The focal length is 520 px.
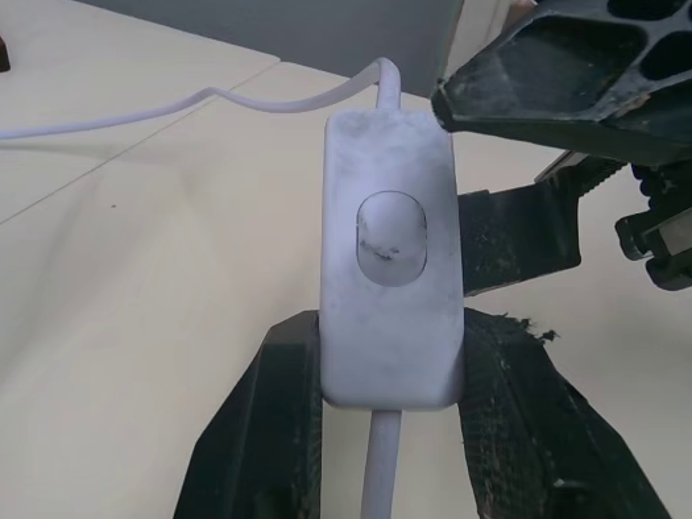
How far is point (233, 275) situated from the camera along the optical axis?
26.8 cm

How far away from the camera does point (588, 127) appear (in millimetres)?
64

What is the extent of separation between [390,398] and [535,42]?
2.22 inches

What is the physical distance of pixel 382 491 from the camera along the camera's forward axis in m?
0.091

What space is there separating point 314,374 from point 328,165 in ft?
0.130

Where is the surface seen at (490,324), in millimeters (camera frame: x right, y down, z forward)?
(24, 11, 86)

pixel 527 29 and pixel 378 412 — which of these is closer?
pixel 527 29

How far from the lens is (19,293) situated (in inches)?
9.28

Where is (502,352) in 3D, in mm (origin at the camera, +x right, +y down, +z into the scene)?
(23, 14, 75)

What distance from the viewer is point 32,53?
1.512 feet

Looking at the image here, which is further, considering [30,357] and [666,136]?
[30,357]

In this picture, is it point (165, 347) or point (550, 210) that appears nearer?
point (550, 210)

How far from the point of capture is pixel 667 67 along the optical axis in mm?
66

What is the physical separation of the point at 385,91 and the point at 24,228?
24.0cm

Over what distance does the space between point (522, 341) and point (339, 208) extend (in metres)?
0.038

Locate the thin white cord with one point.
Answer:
(390, 90)

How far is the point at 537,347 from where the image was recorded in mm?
77

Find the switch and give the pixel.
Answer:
(392, 270)

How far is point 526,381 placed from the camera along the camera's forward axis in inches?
2.75
